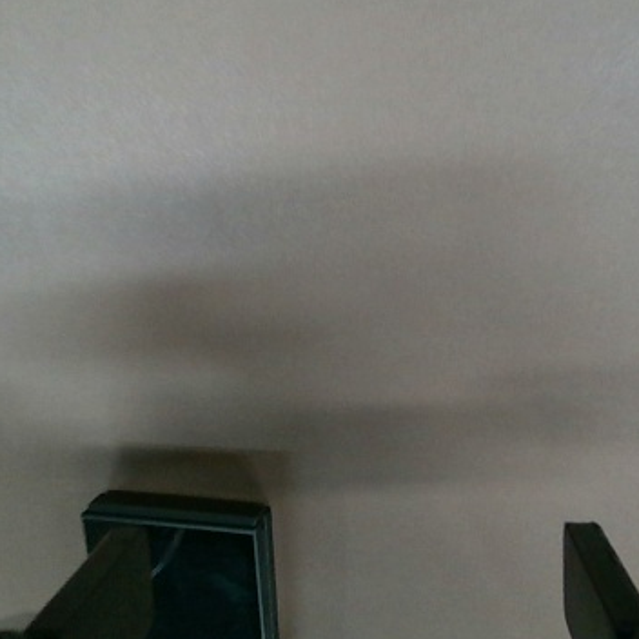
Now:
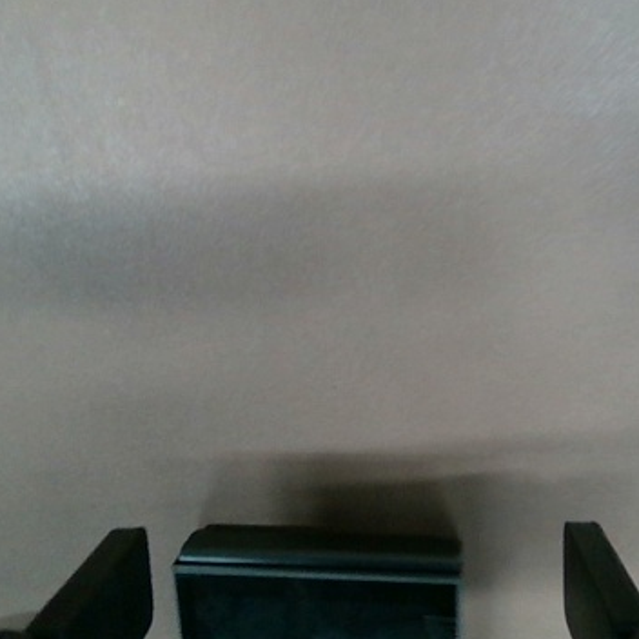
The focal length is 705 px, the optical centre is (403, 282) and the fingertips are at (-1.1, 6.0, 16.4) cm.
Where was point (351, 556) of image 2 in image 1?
[193, 514]
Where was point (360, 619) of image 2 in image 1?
[196, 556]
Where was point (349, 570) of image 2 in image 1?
[189, 523]
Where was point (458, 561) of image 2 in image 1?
[260, 520]
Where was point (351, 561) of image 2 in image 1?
[192, 517]
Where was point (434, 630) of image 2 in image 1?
[239, 566]
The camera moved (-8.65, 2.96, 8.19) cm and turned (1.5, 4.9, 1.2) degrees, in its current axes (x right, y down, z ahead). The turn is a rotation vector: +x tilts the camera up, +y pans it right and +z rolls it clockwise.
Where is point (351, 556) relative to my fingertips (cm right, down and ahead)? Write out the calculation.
Same point in image 1: (193, 514)
Lens distortion: small
Corrected for the turn = (193, 514) rotated by (-1.5, -4.9, -1.2) degrees = (129, 547)
Shift in x = 129 − 351 = -222 px
Pixels from centre = 129 − 403 = -274 px
Depth = (focal length × move right − pixels from centre × move ahead) / shift = (705 × (-8.65) − (-274) × 8.19) / (-222) = (-6098.25 − (-2244.06)) / (-222) = -3854.19 / (-222) = 17.4 cm
Right of the camera = (x − centre x) × depth / focal length = (351 − 403) × 17.4 / 705 = -1.3 cm
Down from the camera = (y − centre y) × depth / focal length = (556 − 282) × 17.4 / 705 = 6.8 cm
From the fingertips = (right, down, depth) − fingertips = (-1.3, 6.8, 17.4) − (-1.1, 6.0, 16.4) = (-0.2, 0.8, 1.0) cm
Between the fingers? maybe
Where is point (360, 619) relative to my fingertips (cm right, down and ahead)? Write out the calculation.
Same point in image 1: (196, 556)
Lens distortion: small
Corrected for the turn = (196, 556) rotated by (-1.5, -4.9, -1.2) degrees = (132, 591)
Shift in x = 132 − 360 = -228 px
Pixels from centre = 132 − 403 = -271 px
Depth = (focal length × move right − pixels from centre × move ahead) / shift = (705 × (-8.65) − (-271) × 8.19) / (-228) = (-6098.25 − (-2219.49)) / (-228) = -3878.76 / (-228) = 17.0 cm
Right of the camera = (x − centre x) × depth / focal length = (360 − 403) × 17.0 / 705 = -1.0 cm
Down from the camera = (y − centre y) × depth / focal length = (619 − 282) × 17.0 / 705 = 8.1 cm
From the fingertips = (right, down, depth) − fingertips = (-1.0, 8.1, 17.0) − (-1.1, 6.0, 16.4) = (0.1, 2.1, 0.6) cm
Between the fingers? no
